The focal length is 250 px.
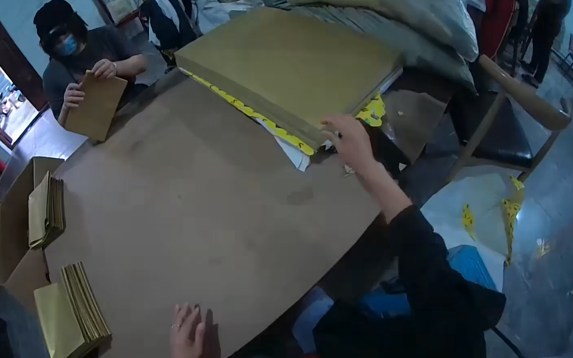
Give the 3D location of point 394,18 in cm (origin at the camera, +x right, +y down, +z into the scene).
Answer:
(41.1, -57.0, 69.9)

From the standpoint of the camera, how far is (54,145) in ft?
5.189

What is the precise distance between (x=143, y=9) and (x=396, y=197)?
135.8cm

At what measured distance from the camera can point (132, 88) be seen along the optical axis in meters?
0.911

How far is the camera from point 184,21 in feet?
3.266

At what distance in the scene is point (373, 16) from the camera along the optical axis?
2.406ft

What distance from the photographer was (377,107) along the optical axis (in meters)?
0.638

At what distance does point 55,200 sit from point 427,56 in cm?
143.3

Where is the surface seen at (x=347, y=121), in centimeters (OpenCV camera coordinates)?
(11.6, -10.6, 45.0)

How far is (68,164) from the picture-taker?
708mm

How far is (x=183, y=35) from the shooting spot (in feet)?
3.355

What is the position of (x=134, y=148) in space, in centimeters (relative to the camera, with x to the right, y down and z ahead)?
(-49.9, -10.5, 70.7)

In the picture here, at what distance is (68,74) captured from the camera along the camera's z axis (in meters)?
0.618

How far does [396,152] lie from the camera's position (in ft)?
2.040

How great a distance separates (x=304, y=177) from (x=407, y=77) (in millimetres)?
535
